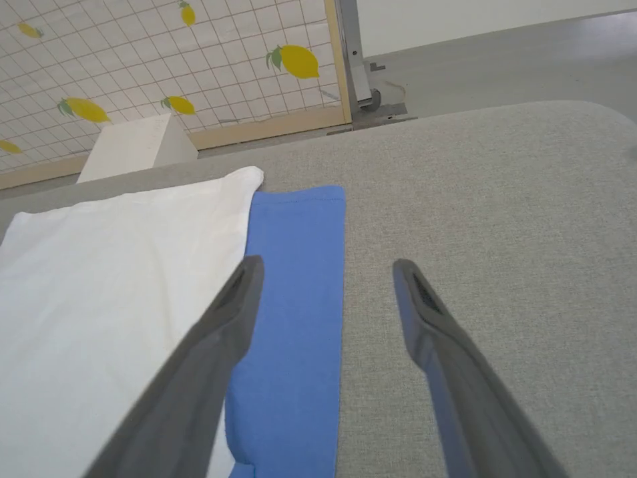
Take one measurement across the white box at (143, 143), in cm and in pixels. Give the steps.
True span ≈ 25.8 cm
Edge pixels: (90, 154), (187, 135)
Span in pixels = √((187 - 90)² + (154 - 135)²) = 99 px
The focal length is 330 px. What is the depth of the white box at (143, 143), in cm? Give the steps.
Distance from the camera = focal length · true span / span in pixels = 330 · 25.8 / 99 = 86.0 cm
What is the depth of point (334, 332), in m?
0.256
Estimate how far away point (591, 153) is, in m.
0.315
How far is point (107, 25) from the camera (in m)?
0.703
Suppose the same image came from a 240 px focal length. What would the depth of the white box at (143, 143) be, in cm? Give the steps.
Distance from the camera = focal length · true span / span in pixels = 240 · 25.8 / 99 = 62.5 cm
